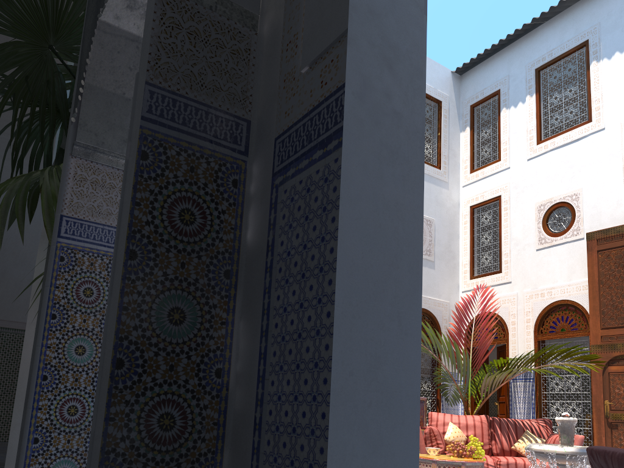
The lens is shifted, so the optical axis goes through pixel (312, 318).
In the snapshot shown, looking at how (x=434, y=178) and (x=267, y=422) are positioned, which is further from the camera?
(x=434, y=178)

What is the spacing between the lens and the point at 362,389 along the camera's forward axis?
0.67 m

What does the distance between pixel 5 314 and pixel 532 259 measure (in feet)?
20.2

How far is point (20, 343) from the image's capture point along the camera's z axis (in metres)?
6.42

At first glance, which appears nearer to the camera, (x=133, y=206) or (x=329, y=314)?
(x=329, y=314)

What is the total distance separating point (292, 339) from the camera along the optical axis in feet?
3.34

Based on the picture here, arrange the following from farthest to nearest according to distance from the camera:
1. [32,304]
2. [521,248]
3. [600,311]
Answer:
[521,248], [600,311], [32,304]

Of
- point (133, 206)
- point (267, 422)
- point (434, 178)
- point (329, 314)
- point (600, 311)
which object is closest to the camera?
point (329, 314)

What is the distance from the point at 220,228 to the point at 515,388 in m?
5.34

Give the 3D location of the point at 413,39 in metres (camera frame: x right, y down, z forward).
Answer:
(0.15, -0.42, 0.80)

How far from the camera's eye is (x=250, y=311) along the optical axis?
122 centimetres

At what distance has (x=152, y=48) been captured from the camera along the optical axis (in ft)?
3.99

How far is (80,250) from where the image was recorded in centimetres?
210

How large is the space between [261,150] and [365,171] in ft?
2.13

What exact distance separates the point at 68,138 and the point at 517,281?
5.15 meters

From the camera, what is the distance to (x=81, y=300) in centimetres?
208

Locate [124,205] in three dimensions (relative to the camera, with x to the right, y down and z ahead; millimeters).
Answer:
(-389, -233, 1105)

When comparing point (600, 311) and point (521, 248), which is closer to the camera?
point (600, 311)

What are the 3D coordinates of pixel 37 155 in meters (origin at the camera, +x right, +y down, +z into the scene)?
(-1.96, -1.16, 3.81)

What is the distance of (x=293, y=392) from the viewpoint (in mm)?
988

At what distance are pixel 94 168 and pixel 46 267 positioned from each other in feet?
5.14

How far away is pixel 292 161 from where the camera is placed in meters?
1.12

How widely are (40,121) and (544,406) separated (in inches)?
206
